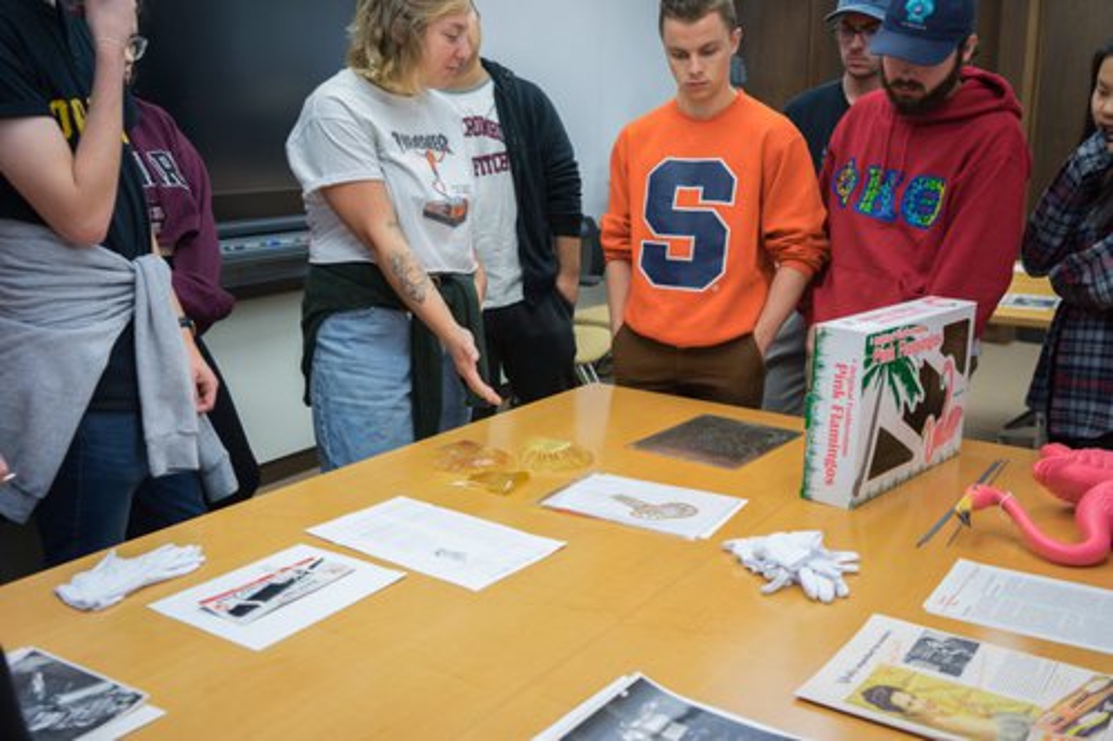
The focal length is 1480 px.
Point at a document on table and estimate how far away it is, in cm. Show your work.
Position in the image: (277, 595)
Endpoints: (152, 608), (401, 572)
Size in the image = sqrt((401 - 152)^2 + (608 - 572)^2) = 252 px
Actual size ≈ 31.2 cm
Distance from the camera = focal length * actual size / size in the image = 1480 * 31.2 / 252 = 183.2 cm
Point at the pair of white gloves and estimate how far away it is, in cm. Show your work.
Position in the image: (127, 575)
Endpoints: (61, 597), (201, 552)
Size in the image = sqrt((201 - 61)^2 + (597 - 552)^2) = 147 px
Actual size ≈ 18.5 cm
Distance from the camera = focal length * actual size / size in the image = 1480 * 18.5 / 147 = 186.3 cm
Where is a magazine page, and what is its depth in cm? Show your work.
Position in the image: (646, 506)
Endpoints: (542, 501), (733, 515)
Size in the image = sqrt((733 - 542)^2 + (515 - 501)^2) = 192 px
Actual size ≈ 27.2 cm
Distance from the camera = focal length * actual size / size in the image = 1480 * 27.2 / 192 = 209.7 cm
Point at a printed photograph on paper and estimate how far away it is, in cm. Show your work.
Position in the image: (67, 697)
Endpoints: (14, 682), (127, 713)
Size in the image = sqrt((127 - 14)^2 + (713 - 682)^2) = 117 px
Actual size ≈ 12.9 cm
Distance from the camera = focal length * actual size / size in the image = 1480 * 12.9 / 117 = 163.2 cm
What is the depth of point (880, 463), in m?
2.113
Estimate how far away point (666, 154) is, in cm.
273.6
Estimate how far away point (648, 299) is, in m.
2.749
